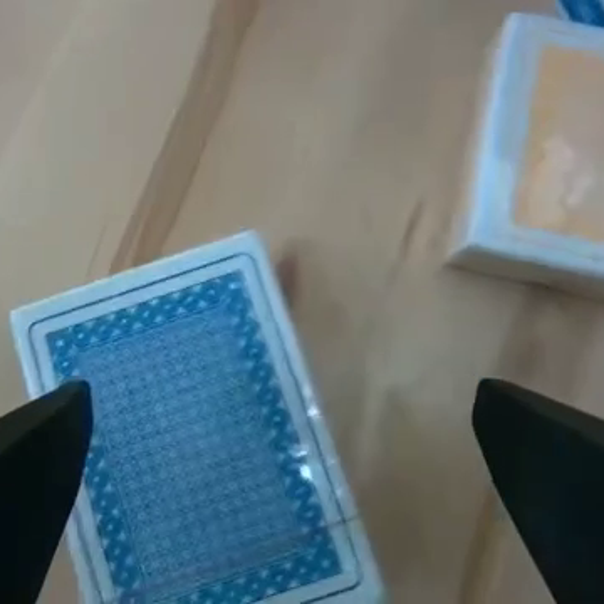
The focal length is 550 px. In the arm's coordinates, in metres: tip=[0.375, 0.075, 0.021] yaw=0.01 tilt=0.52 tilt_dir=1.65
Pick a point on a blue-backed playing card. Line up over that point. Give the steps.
Blue-backed playing card: pixel (217, 520)
Going straight down, the gripper lands at: (285, 401)
Error right in the picture ≈ -0.015 m
Error up in the picture ≈ -0.026 m
Picture right, in the arm's axes = (cos(yaw), sin(yaw)) = (cos(0.01), sin(0.01)) = (1.000, 0.010)
Picture up, in the arm's axes = (-sin(yaw), cos(yaw)) = (-0.010, 1.000)
Move = error right × picture right + error up × picture up = -0.015 × (1.000, 0.010) + (-0.026) × (-0.010, 1.000) = (-0.015, -0.026) m
New position = tip + move = (0.375, 0.075) + (-0.015, -0.026) = (0.360, 0.049) m
Length of the move = √((-0.015)² + (-0.026)²) = 0.030 m
Lined up before moving (within 0.02 m)? 0.030 ≥ 0.02, so no
